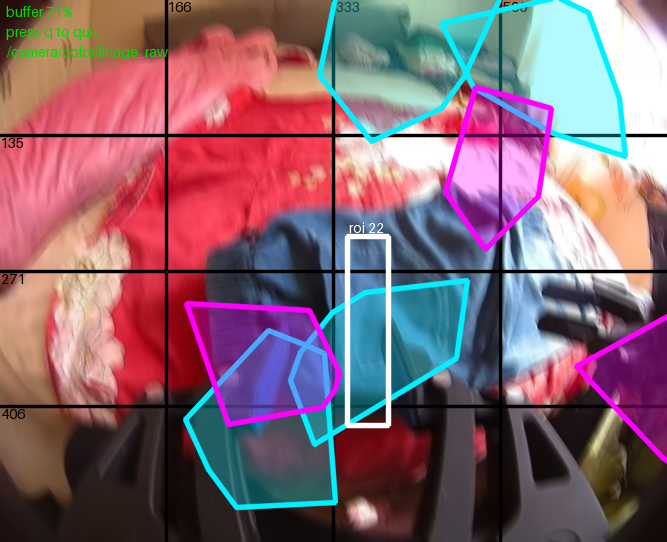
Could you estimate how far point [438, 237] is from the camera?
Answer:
About 23.9 cm from the camera.
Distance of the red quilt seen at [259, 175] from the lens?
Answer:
About 30.8 cm.
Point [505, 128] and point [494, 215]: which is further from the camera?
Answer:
Point [505, 128], I'd say.
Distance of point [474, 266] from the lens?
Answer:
Point [474, 266] sits about 21.7 cm away.
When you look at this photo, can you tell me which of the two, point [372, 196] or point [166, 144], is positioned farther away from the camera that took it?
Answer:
Point [166, 144] is more distant.
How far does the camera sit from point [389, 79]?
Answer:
It's 116.7 cm away.
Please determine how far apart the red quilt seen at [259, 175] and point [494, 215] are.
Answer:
The distance is about 29.1 cm.
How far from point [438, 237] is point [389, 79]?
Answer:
Somewhere around 141.9 cm.
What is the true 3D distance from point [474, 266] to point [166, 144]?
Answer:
The distance is about 52.1 cm.
